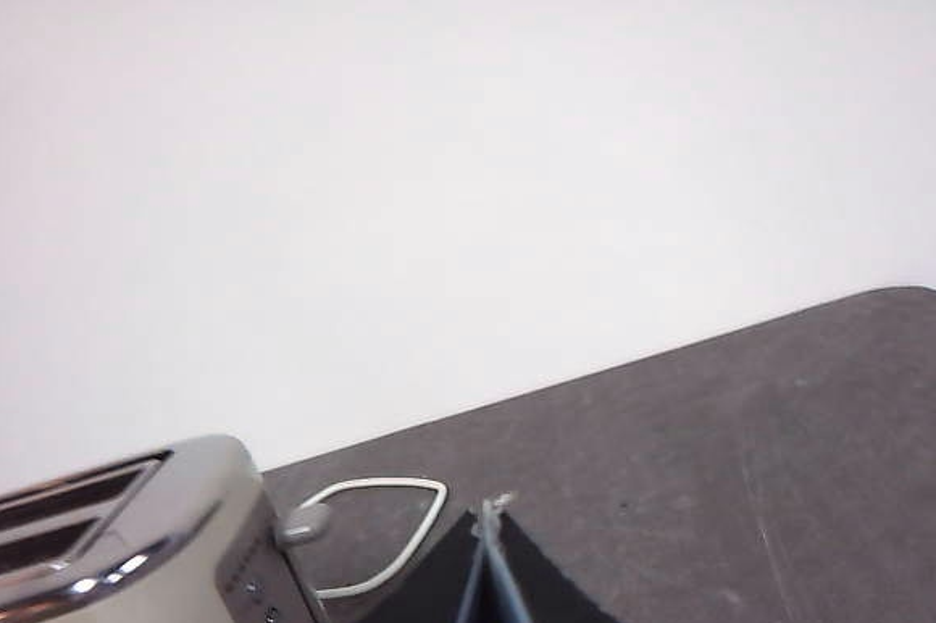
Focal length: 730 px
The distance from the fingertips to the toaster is 236 millimetres.
